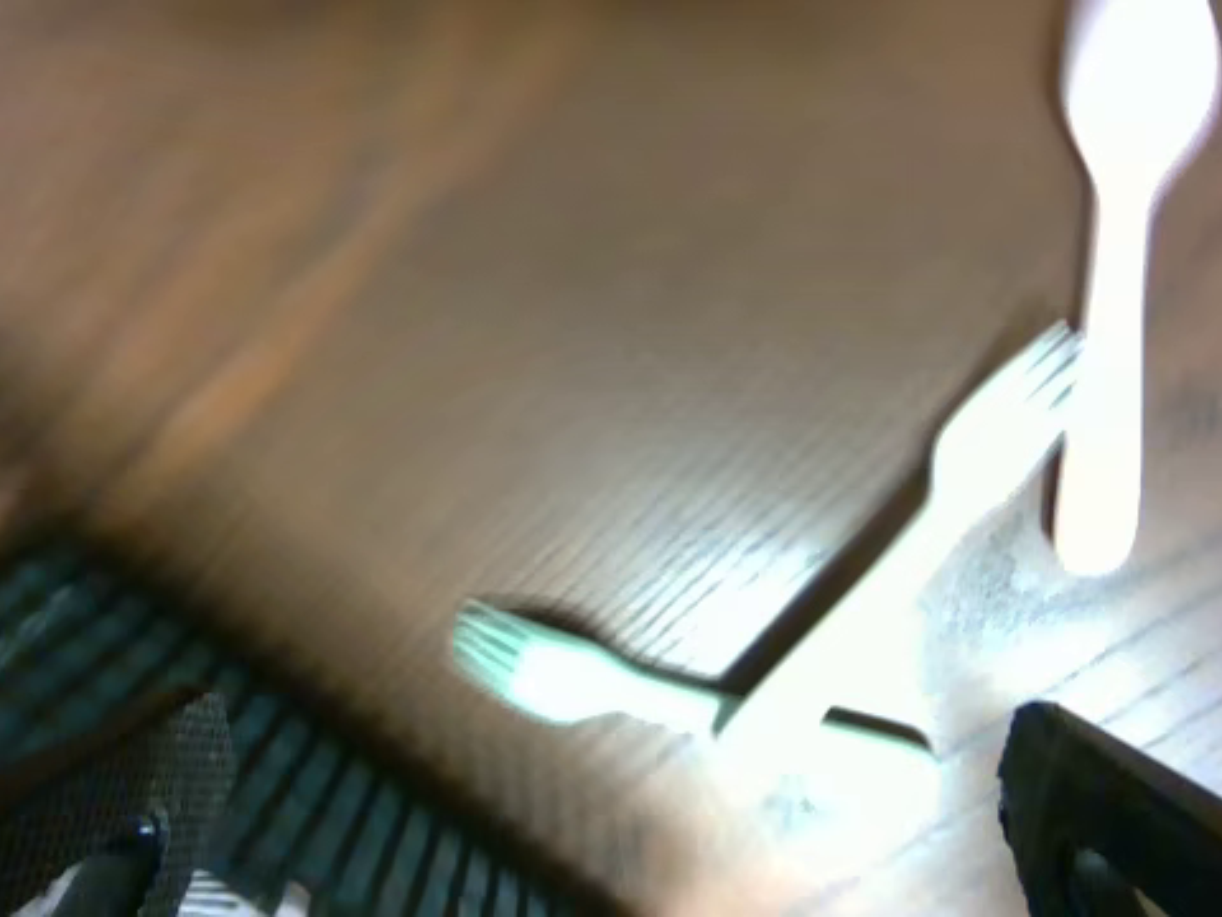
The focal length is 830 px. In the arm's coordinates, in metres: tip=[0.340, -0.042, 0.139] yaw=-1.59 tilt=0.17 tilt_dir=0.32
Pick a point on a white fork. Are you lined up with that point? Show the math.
White fork: at (1004, 429)
Going straight down, the gripper lands at: (640, 440)
Gap right in the picture ≈ 0.101 m
Gap up in the picture ≈ 0.006 m
Picture right, in the arm's axes = (cos(yaw), sin(yaw)) = (cos(-1.59), sin(-1.59)) = (-0.019, -1.000)
Picture up, in the arm's axes = (-sin(yaw), cos(yaw)) = (1.000, -0.019)
Move = gap right · picture right + gap up · picture up = 0.101 · (-0.019, -1.000) + 0.006 · (1.000, -0.019) = (0.004, -0.101) m
Goal = tip + move = (0.340, -0.042) + (0.004, -0.101) = (0.344, -0.143) m
Length of the move = √(0.004² + (-0.101)²) = 0.101 m
Lined up (within 0.02 m)? 0.101 ≥ 0.02, so no
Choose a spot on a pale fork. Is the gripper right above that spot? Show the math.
Pale fork: at (546, 671)
Going straight down, the gripper lands at: (640, 440)
Gap right in the picture ≈ -0.029 m
Gap up in the picture ≈ -0.077 m
Picture right, in the arm's axes = (cos(yaw), sin(yaw)) = (cos(-1.59), sin(-1.59)) = (-0.019, -1.000)
Picture up, in the arm's axes = (-sin(yaw), cos(yaw)) = (1.000, -0.019)
Move = gap right · picture right + gap up · picture up = -0.029 · (-0.019, -1.000) + (-0.077) · (1.000, -0.019) = (-0.076, 0.030) m
Goal = tip + move = (0.340, -0.042) + (-0.076, 0.030) = (0.264, -0.012) m
Length of the move = √((-0.076)² + 0.030²) = 0.082 m
Lined up (within 0.02 m)? 0.082 ≥ 0.02, so no
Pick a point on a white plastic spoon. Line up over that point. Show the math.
White plastic spoon: at (1144, 49)
Going straight down, the gripper lands at: (640, 440)
Gap right in the picture ≈ 0.120 m
Gap up in the picture ≈ 0.102 m
Picture right, in the arm's axes = (cos(yaw), sin(yaw)) = (cos(-1.59), sin(-1.59)) = (-0.019, -1.000)
Picture up, in the arm's axes = (-sin(yaw), cos(yaw)) = (1.000, -0.019)
Move = gap right · picture right + gap up · picture up = 0.120 · (-0.019, -1.000) + 0.102 · (1.000, -0.019) = (0.100, -0.122) m
Goal = tip + move = (0.340, -0.042) + (0.100, -0.122) = (0.440, -0.164) m
Length of the move = √(0.100² + (-0.122)²) = 0.158 m
Lined up already (within 0.02 m)? 0.158 ≥ 0.02, so no
